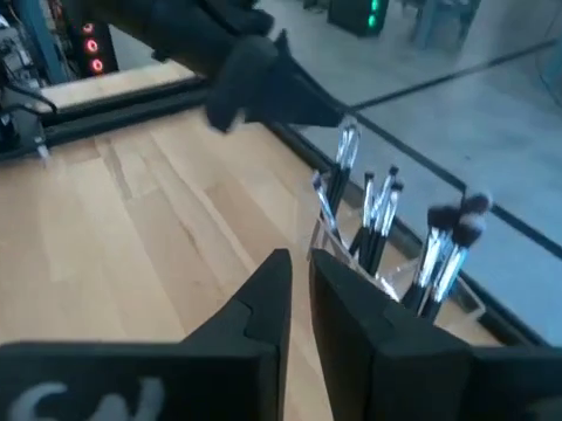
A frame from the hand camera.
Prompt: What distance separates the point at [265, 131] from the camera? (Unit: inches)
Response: 25.5

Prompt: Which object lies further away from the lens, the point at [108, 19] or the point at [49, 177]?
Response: point at [49, 177]

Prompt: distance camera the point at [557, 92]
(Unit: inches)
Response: 98.7

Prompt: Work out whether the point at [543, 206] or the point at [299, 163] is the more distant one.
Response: point at [543, 206]

